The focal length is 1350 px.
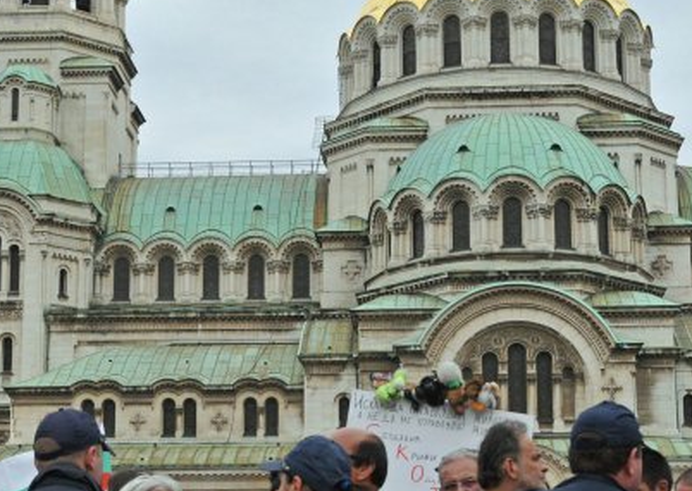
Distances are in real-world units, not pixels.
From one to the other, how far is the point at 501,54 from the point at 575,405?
52.3 feet

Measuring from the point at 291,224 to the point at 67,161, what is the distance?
8709 mm

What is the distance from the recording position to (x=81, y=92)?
173 ft

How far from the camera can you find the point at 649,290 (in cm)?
4458

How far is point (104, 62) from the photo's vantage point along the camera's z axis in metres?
52.6

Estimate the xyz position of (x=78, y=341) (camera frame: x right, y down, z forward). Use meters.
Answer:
(-9.62, 3.46, 48.26)

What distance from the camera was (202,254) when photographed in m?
51.1

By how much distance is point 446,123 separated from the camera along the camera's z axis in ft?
163

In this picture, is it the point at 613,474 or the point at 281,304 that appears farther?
the point at 281,304

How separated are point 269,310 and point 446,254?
869 cm

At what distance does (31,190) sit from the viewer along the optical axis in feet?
158

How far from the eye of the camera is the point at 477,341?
40.7 m

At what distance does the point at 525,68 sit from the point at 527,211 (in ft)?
28.0

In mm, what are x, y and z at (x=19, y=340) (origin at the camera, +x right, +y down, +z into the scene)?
(-11555, 3350, 47534)

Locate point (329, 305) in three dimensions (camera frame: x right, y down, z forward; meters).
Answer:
(-0.58, 2.15, 47.92)

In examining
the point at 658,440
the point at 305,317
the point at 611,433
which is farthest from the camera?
the point at 305,317

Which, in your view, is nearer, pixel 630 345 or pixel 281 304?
pixel 630 345

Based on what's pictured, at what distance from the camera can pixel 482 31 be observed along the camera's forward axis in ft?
167

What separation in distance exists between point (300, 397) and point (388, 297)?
4.37 m

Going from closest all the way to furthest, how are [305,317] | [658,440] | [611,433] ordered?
1. [611,433]
2. [658,440]
3. [305,317]

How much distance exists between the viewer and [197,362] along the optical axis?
148 ft

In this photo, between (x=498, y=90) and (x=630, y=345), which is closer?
(x=630, y=345)

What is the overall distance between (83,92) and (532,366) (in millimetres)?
22195
